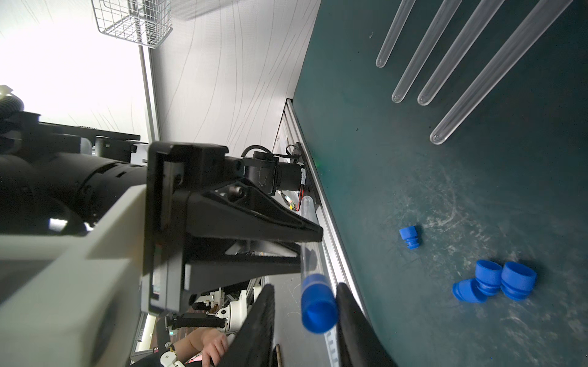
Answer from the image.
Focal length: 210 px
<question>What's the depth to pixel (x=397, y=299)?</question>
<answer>23.3 centimeters.</answer>
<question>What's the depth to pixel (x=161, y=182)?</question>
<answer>11.4 centimeters.</answer>
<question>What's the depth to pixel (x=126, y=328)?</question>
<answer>6.7 centimeters.</answer>
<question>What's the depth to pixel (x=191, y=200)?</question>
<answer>11.1 centimeters.</answer>
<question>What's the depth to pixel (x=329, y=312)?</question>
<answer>8.1 centimeters.</answer>
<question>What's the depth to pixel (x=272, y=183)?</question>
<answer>44.5 centimeters.</answer>
